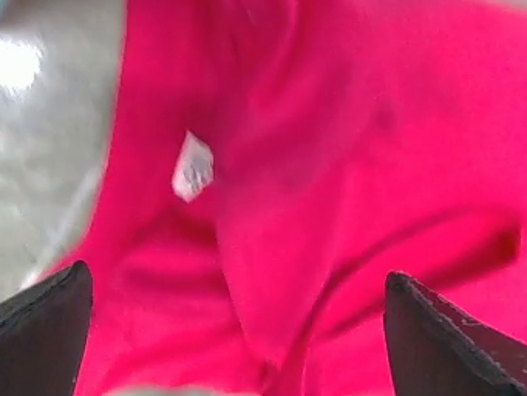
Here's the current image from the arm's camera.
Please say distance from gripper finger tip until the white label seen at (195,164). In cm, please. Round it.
9 centimeters
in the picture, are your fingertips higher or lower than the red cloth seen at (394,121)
lower
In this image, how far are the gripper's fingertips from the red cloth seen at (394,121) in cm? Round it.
11 centimeters
